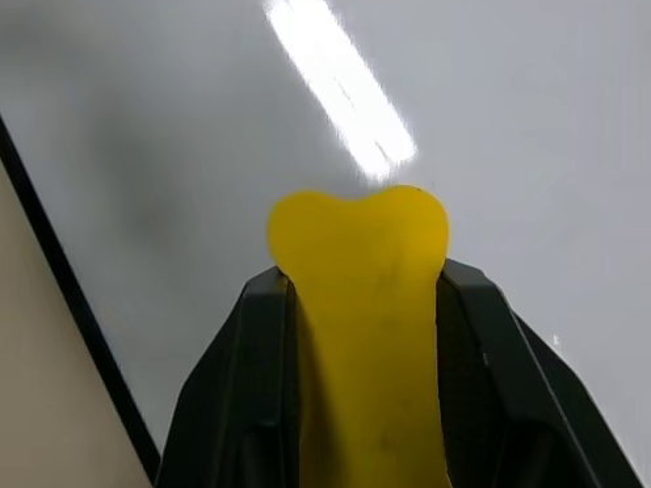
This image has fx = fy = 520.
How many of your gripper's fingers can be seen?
Two fingers
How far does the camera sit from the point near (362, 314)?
3.5 in
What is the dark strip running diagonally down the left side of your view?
It is the black edge of the glossy, pale grey surface.
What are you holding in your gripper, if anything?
I am holding a yellow object whose end has two rounded lobes, like the end of a bone.
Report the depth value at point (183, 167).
5.0 in
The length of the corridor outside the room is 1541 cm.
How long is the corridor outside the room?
The corridor outside the room is 1541 cm long.
